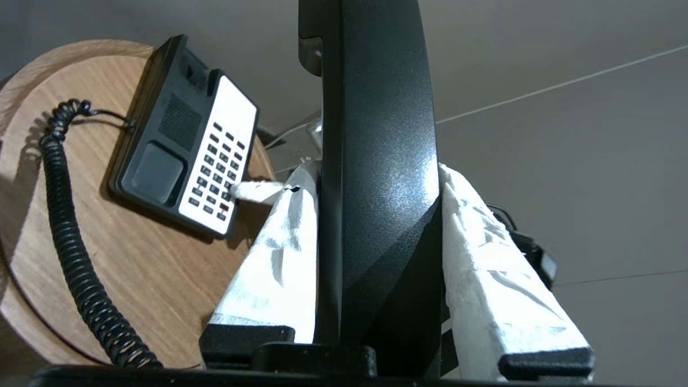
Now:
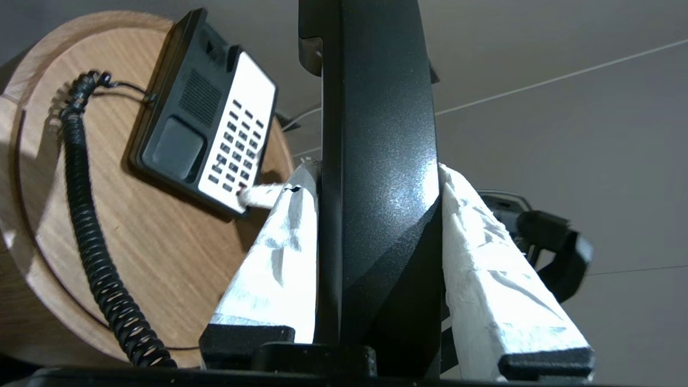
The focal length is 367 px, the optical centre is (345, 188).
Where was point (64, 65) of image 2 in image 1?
[42, 95]
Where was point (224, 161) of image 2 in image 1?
[204, 184]
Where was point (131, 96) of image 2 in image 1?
[111, 123]
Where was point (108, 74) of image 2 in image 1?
[87, 102]
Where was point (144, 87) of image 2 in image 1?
[124, 114]
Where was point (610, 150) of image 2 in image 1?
[587, 161]
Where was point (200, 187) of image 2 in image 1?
[180, 210]
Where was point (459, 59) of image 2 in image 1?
[439, 76]
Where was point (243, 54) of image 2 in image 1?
[223, 77]
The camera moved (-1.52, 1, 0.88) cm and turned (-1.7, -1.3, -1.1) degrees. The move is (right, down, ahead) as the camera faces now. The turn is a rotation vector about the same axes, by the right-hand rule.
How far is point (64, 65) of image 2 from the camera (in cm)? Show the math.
Match in image 1: (42, 95)
Lens distortion: small
Without the rotation = (42, 95) rotated by (1.7, 1.3, 1.1) degrees = (55, 79)
Shift in y = 79 - 65 = 14 px
Pixels from centre = 79 - 188 = -109 px
Depth = (focal length * move down - pixels from centre * move ahead) / shift = (367 * 1 - (-109) * 0.88) / 14 = (367 - (-95.92)) / 14 = 462.92 / 14 = 33.1 cm
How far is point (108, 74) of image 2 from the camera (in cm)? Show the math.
Match in image 1: (87, 102)
Lens distortion: small
Without the rotation = (87, 102) rotated by (1.7, 1.3, 1.1) degrees = (99, 87)
Shift in y = 87 - 74 = 13 px
Pixels from centre = 87 - 188 = -101 px
Depth = (focal length * move down - pixels from centre * move ahead) / shift = (367 * 1 - (-101) * 0.88) / 13 = (367 - (-88.88)) / 13 = 455.88 / 13 = 35.1 cm
